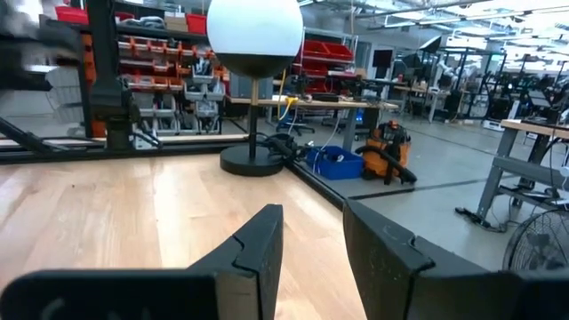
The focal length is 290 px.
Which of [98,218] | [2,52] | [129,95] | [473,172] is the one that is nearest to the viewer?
[2,52]

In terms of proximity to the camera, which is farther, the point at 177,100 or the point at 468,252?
the point at 177,100

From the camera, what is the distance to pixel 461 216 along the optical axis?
2340 millimetres

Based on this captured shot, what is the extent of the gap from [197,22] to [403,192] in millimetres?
2331

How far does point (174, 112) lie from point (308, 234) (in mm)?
2279

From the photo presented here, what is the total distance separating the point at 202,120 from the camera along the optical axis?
8.066ft

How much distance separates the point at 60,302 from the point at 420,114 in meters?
5.923

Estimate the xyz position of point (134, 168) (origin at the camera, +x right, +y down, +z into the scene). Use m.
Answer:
(-0.334, 0.016, 0.630)

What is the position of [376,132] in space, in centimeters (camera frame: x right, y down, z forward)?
(91.4, -29.9, 293.2)

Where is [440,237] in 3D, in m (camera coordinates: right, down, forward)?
(1.076, 0.535, 2.002)

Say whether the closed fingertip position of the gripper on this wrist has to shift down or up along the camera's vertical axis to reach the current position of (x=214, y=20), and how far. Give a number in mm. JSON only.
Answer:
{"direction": "up", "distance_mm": 296}

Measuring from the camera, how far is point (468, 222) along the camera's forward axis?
225.2 centimetres

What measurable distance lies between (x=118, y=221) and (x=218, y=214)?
0.146m

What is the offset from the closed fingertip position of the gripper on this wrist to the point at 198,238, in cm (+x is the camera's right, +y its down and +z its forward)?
(-13.4, 9.0, 29.4)

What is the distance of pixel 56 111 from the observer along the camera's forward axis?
2641 mm

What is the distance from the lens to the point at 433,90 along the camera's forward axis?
5.058 metres

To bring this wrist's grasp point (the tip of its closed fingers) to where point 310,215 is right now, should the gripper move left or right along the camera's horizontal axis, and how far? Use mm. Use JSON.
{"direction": "right", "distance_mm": 31}

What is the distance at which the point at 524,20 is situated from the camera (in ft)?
16.304

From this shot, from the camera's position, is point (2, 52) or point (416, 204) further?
point (416, 204)

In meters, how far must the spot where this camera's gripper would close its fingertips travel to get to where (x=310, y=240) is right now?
0.333

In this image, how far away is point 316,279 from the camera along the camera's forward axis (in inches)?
13.73

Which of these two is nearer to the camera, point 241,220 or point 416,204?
point 241,220

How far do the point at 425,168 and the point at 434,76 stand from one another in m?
2.510

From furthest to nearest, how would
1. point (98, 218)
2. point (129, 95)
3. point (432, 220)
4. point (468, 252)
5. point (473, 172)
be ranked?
1. point (473, 172)
2. point (432, 220)
3. point (468, 252)
4. point (129, 95)
5. point (98, 218)

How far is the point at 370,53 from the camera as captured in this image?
5.002m

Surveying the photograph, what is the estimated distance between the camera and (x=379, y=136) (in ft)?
9.499

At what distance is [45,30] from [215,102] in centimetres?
219.1
